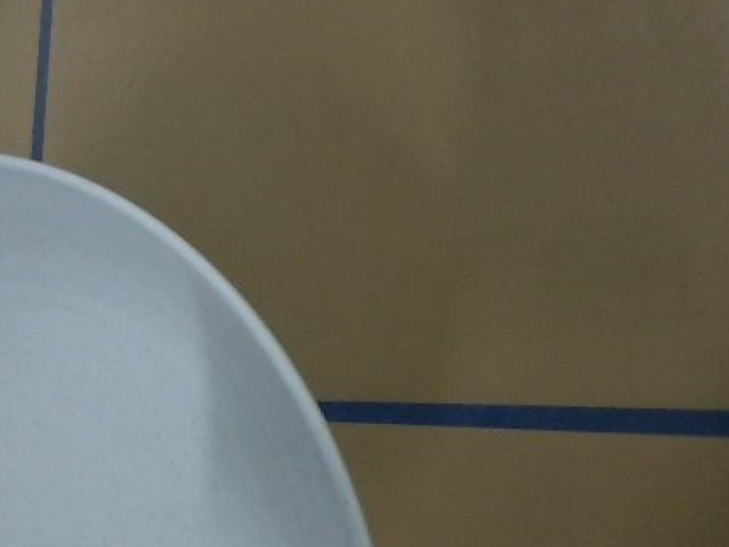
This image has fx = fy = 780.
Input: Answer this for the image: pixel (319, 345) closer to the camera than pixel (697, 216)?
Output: No
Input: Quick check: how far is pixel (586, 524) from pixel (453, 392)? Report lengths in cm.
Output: 7.4cm
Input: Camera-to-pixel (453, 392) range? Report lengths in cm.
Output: 34.3cm
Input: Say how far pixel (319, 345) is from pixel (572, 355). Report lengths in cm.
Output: 11.8cm
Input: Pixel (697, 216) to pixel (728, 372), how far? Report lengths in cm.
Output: 6.0cm
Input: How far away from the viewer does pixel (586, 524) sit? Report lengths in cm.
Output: 31.3cm
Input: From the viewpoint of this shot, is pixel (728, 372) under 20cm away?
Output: No
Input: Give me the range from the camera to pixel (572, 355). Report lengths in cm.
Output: 32.3cm
